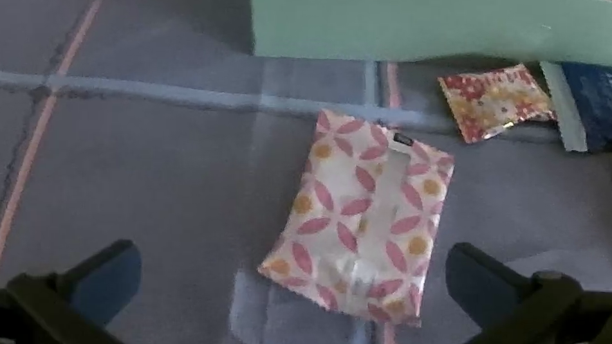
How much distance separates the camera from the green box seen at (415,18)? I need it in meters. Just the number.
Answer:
0.208
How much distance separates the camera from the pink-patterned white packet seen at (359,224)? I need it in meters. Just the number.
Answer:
0.178
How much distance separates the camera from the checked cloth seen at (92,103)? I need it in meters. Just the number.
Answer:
0.214
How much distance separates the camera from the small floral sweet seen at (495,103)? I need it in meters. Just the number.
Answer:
0.210
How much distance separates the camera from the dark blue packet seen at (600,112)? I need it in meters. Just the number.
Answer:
0.206
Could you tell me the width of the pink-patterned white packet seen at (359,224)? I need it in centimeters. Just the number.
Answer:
5.7
